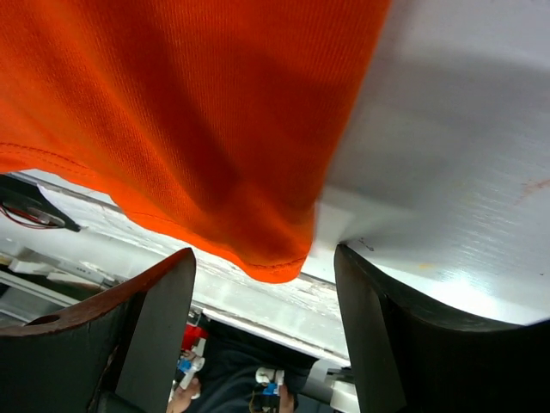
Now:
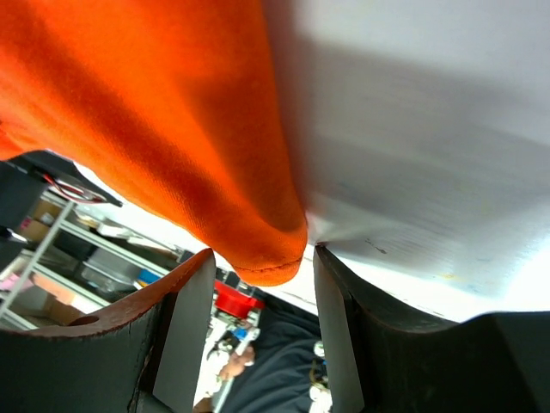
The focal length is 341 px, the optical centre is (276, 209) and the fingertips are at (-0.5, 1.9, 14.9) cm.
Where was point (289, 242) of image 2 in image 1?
[300, 237]
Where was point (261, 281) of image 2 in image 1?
[271, 278]
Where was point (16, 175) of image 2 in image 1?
out of view
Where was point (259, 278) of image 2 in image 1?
[269, 274]
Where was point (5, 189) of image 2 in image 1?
out of view
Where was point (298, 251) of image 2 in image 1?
[306, 248]
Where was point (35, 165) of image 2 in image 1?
out of view
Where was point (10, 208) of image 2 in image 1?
out of view
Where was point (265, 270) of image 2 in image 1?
[276, 266]
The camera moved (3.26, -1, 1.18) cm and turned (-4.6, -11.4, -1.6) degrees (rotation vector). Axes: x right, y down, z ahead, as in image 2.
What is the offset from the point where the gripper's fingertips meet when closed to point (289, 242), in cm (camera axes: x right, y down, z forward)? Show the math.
Same point in image 1: (300, 237)
Lens distortion: small
Without the rotation = (300, 237) rotated by (4.6, 11.4, 1.6) degrees = (369, 212)
Disparity in x = 369 - 289 = 80 px
Pixels from centre = 369 - 276 = 93 px
Depth = (focal length * move right - pixels from centre * move ahead) / disparity = (341 * 3.26 - 93 * 1.18) / 80 = (1111.66 - 109.74) / 80 = 1001.92 / 80 = 12.5 cm
Right of the camera = (x - centre x) * depth / focal length = (289 - 276) * 12.5 / 341 = 0.5 cm
Down from the camera = (y - centre y) * depth / focal length = (242 - 209) * 12.5 / 341 = 1.2 cm
Offset = (right, down, depth) - fingertips = (0.5, 1.2, 12.5) - (-0.5, 1.9, 14.9) = (1.0, -0.7, -2.4) cm
Would closing now pinch that exact spot? no
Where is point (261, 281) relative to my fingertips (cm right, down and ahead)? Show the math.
Same point in image 1: (271, 278)
Lens distortion: small
Without the rotation = (271, 278) rotated by (4.6, 11.4, 1.6) degrees = (338, 251)
Disparity in x = 338 - 261 = 77 px
Pixels from centre = 338 - 276 = 62 px
Depth = (focal length * move right - pixels from centre * move ahead) / disparity = (341 * 3.26 - 62 * 1.18) / 77 = (1111.66 - 73.16) / 77 = 1038.5 / 77 = 13.5 cm
Right of the camera = (x - centre x) * depth / focal length = (261 - 276) * 13.5 / 341 = -0.6 cm
Down from the camera = (y - centre y) * depth / focal length = (281 - 209) * 13.5 / 341 = 2.9 cm
Offset = (right, down, depth) - fingertips = (-0.6, 2.9, 13.5) - (-0.5, 1.9, 14.9) = (-0.1, 1.0, -1.4) cm
Would closing now pinch that exact spot? yes
